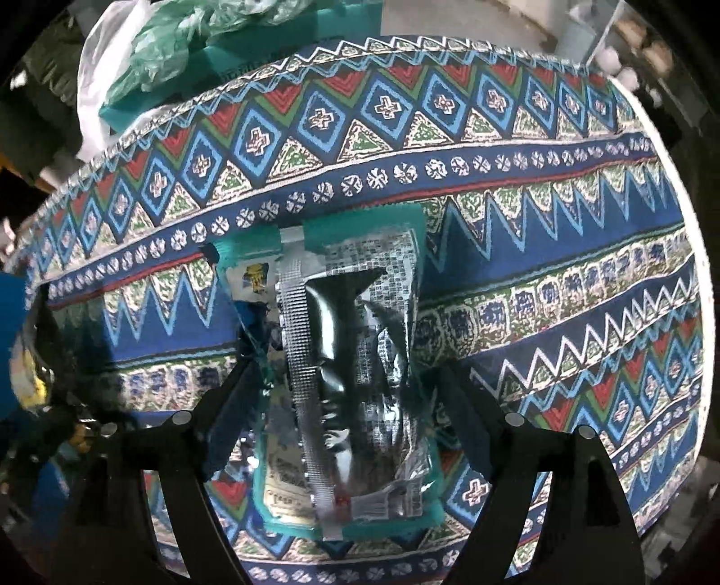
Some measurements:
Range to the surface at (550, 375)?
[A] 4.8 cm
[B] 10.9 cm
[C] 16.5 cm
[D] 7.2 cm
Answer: B
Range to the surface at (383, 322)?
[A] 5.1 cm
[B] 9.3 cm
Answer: B
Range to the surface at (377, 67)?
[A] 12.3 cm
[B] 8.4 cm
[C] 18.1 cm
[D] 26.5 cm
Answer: A
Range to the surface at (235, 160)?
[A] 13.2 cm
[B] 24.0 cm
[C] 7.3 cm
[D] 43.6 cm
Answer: A
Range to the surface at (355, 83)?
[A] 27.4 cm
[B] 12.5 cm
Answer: B
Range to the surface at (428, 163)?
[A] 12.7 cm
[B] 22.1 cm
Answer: A
